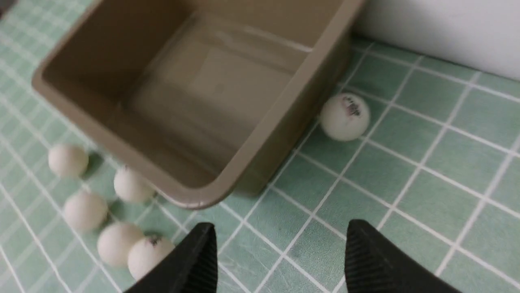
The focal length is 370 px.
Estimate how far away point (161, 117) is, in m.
0.394
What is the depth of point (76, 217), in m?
0.343
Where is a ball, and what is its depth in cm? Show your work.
Pixel: (345, 112)
Opposite edges: (319, 117), (369, 117)
Apparent size = 369 - 319 = 50 px
True size: about 3.8 cm
Distance = focal length * true size / apparent size = 370 * 3.8 / 50 = 28.1 cm
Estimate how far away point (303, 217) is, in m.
0.294
